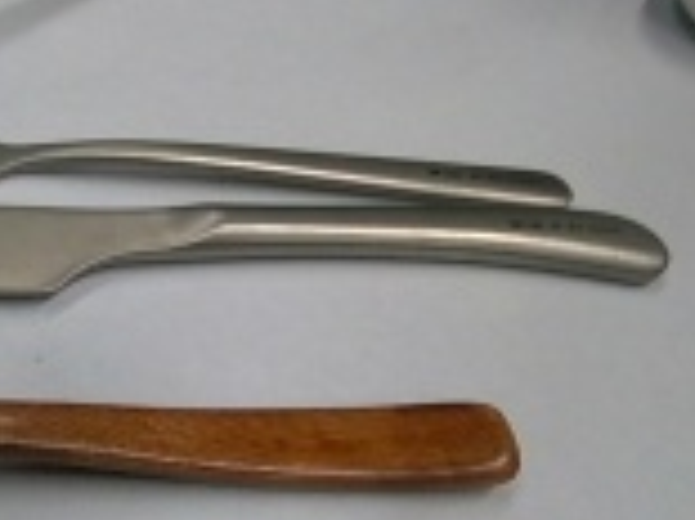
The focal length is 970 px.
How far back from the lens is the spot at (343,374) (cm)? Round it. 18 centimeters.
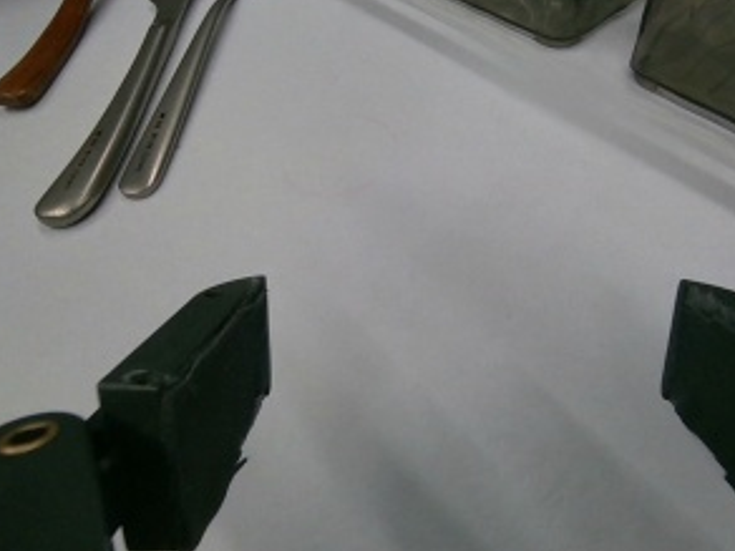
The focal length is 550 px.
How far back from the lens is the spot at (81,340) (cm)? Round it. 16 centimeters.
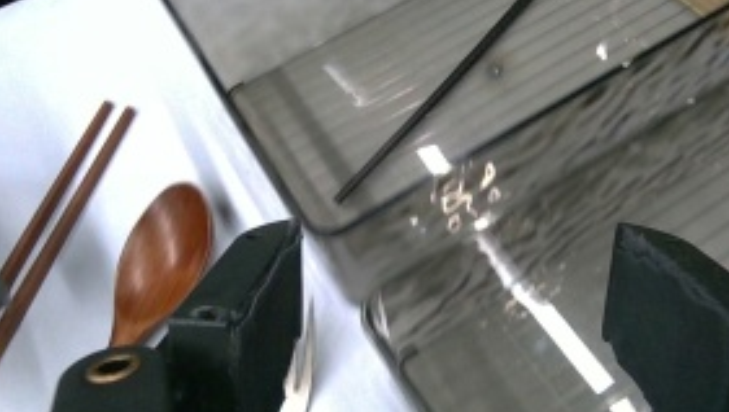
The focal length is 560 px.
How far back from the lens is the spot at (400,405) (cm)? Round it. 22 centimeters.
